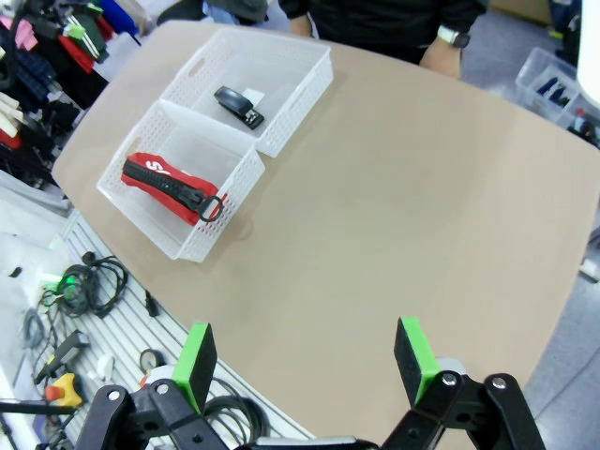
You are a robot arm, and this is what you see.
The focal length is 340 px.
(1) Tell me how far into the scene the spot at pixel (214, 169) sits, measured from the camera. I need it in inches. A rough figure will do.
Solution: 24
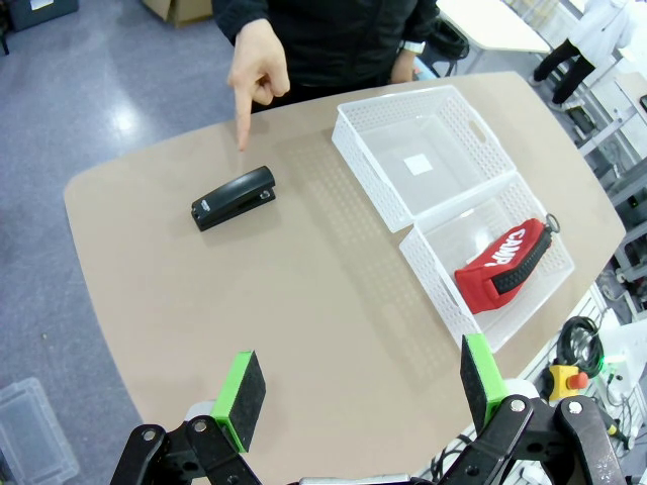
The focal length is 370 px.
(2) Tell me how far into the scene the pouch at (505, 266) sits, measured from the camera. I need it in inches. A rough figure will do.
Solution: 19
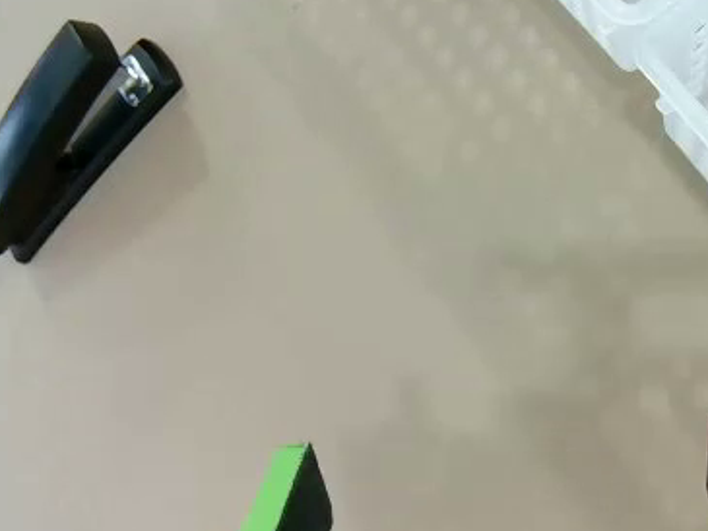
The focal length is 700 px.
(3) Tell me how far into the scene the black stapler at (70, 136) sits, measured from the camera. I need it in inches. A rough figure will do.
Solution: 11
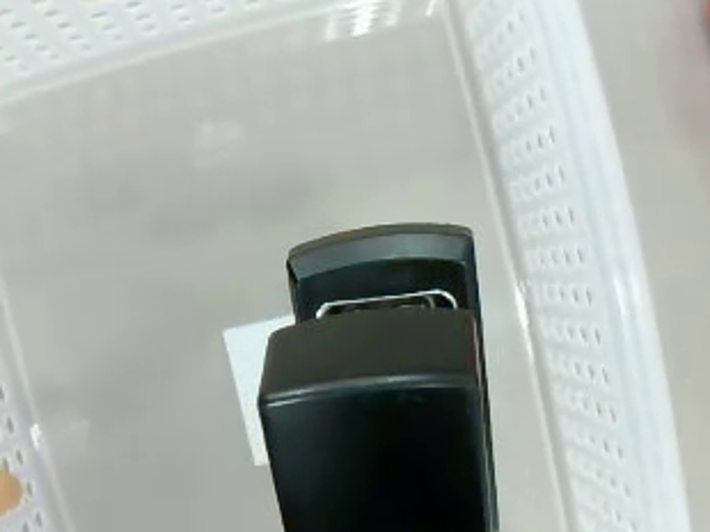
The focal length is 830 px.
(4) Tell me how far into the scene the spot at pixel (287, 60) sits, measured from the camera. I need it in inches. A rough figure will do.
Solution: 11
